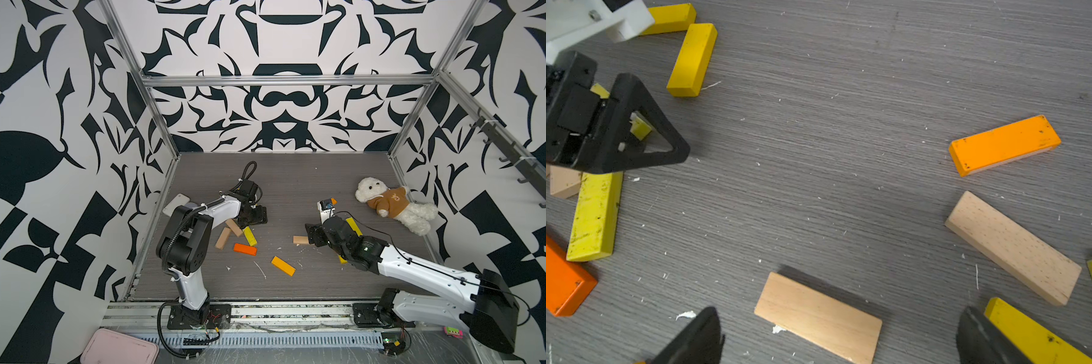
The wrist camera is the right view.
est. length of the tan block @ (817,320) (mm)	89
